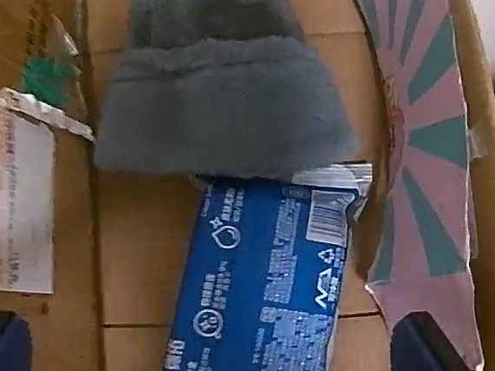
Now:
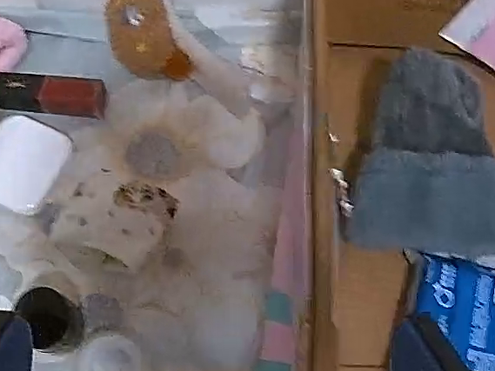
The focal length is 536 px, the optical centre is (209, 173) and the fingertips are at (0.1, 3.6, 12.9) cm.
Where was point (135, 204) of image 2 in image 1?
out of view
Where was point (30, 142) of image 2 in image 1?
out of view
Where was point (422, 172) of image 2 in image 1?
[165, 74]
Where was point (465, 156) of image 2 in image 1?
[234, 43]
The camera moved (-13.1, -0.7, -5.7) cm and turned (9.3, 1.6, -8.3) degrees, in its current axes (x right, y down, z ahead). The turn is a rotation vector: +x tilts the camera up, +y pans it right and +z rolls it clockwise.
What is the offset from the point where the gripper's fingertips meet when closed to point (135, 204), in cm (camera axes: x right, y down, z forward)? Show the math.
In image 1: out of view, so can't triangulate
Depth by eye: about 29.4 cm
Right of the camera = (x - centre x) * depth / focal length = (135 - 209) * 29.4 / 536 = -4.1 cm
Down from the camera = (y - centre y) * depth / focal length = (204 - 173) * 29.4 / 536 = 1.7 cm
Offset = (right, down, depth) - fingertips = (-4.1, 1.7, 29.4) - (0.1, 3.6, 12.9) = (-4.2, -1.9, 16.5) cm
Is that point where the fingertips would close? no
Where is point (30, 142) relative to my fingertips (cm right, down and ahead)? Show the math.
In image 1: out of view, so can't triangulate
Depth by eye: about 33.3 cm
Right of the camera: about -11.6 cm
Down from the camera: about -2.0 cm
Offset = (right, down, depth) - fingertips = (-11.6, -2.0, 33.3) - (0.1, 3.6, 12.9) = (-11.7, -5.6, 20.4) cm
Is that point where the fingertips would close? no
